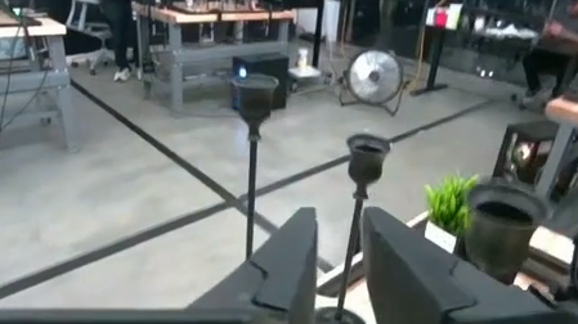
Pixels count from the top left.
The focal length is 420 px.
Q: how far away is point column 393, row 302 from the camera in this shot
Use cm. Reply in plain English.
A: Point column 393, row 302 has a depth from the camera of 8 cm.
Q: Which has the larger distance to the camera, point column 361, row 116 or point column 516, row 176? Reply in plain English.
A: Of point column 361, row 116 and point column 516, row 176, the camera is farther from point column 361, row 116.
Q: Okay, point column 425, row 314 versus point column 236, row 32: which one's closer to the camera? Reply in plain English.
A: Between point column 236, row 32 and point column 425, row 314, the nearer to the camera turns out to be point column 425, row 314.
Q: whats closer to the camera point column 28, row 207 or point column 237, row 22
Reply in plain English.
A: For point column 28, row 207 versus point column 237, row 22, closer to the camera is point column 28, row 207.
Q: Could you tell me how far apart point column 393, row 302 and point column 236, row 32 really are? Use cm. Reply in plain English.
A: The real-world distance between point column 393, row 302 and point column 236, row 32 is approximately 385 cm.
